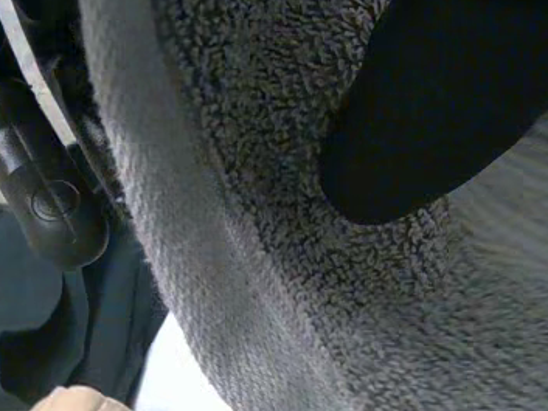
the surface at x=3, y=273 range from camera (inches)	14.1
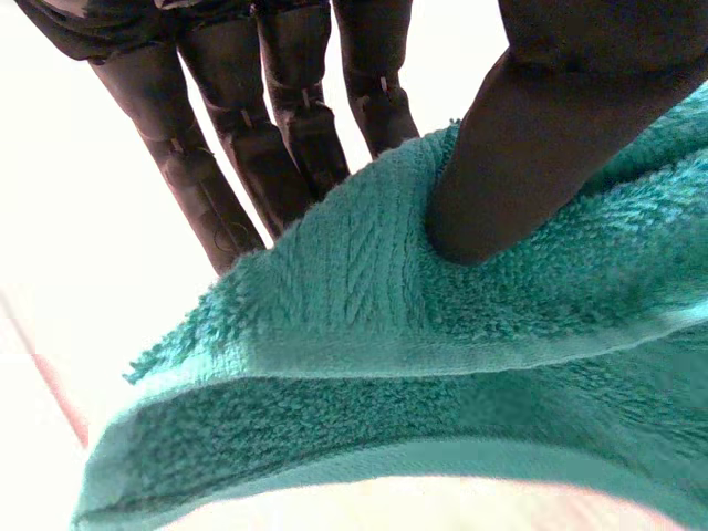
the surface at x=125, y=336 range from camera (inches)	23.5
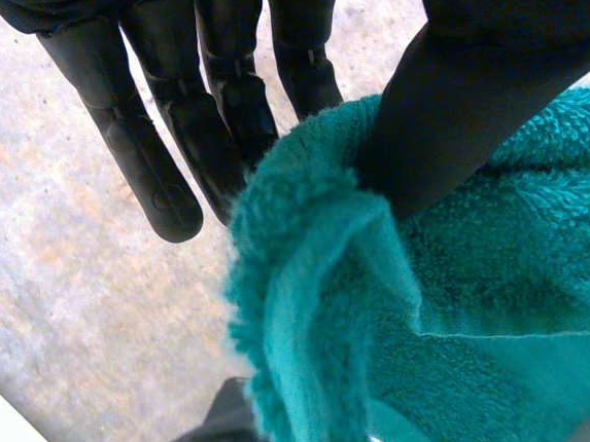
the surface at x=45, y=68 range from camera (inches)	22.6
